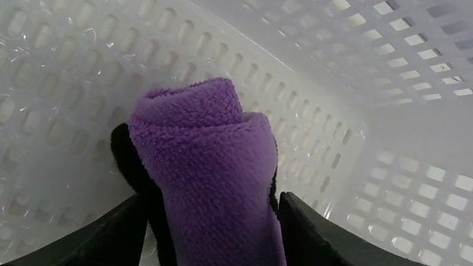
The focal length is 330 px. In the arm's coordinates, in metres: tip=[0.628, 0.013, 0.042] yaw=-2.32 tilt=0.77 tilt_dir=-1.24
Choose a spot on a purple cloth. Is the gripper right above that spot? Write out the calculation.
Purple cloth: at (208, 151)
Where the gripper would land: (213, 196)
Gap right in the image ≈ -0.018 m
Gap up in the image ≈ 0.028 m
Image right, in the arm's axes = (cos(yaw), sin(yaw)) = (cos(-2.32), sin(-2.32)) = (-0.681, -0.732)
Image up, in the arm's axes = (-sin(yaw), cos(yaw)) = (0.732, -0.681)
Move = gap right · image right + gap up · image up = -0.018 · (-0.681, -0.732) + 0.028 · (0.732, -0.681) = (0.033, -0.006) m
New position = tip + move = (0.628, 0.013) + (0.033, -0.006) = (0.661, 0.007) m
Length of the move = √(0.033² + (-0.006)²) = 0.034 m
Lined up (within 0.02 m)? 0.034 ≥ 0.02, so no
